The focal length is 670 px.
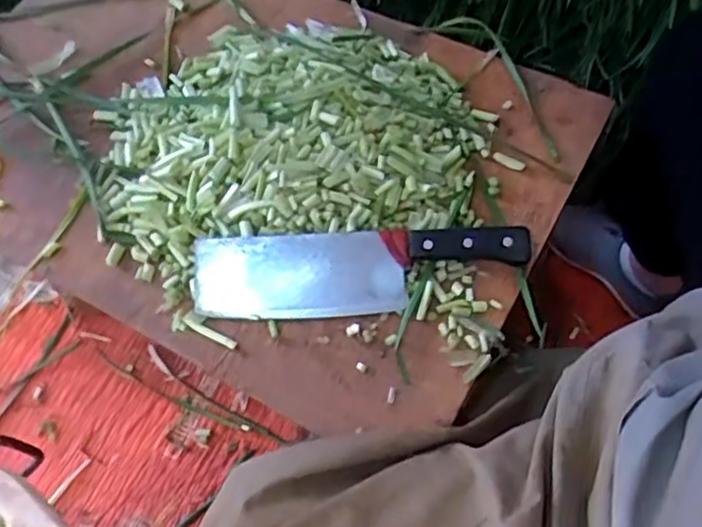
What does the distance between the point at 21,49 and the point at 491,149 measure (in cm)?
49.2

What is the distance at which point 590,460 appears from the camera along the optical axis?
420mm

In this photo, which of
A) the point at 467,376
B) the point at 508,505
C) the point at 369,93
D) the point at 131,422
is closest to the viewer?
the point at 508,505

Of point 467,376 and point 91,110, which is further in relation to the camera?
point 91,110

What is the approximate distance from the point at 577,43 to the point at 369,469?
1.965 ft

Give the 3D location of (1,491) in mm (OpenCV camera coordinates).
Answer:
(-248, 162, 477)

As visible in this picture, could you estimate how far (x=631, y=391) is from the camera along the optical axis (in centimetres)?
42.5

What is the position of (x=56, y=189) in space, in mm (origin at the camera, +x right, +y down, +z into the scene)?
(-271, -69, 619)

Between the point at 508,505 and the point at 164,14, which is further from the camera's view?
the point at 164,14

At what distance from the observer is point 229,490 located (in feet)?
1.544

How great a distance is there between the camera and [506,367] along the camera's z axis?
593 millimetres

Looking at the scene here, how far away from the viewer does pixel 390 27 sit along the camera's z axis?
25.15 inches

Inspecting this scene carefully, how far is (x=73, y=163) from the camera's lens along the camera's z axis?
624mm

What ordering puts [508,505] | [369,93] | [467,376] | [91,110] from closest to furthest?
[508,505]
[467,376]
[369,93]
[91,110]

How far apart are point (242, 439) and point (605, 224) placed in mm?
531

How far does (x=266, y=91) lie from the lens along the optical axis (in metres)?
0.598

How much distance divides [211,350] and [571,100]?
0.381m

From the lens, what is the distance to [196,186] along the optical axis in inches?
22.45

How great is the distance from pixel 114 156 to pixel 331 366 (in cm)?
28.5

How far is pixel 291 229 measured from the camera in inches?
21.75

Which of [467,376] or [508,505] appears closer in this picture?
[508,505]

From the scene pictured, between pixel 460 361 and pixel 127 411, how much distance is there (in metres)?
0.523

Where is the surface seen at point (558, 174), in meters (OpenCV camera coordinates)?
(0.180, -0.077, 0.577)
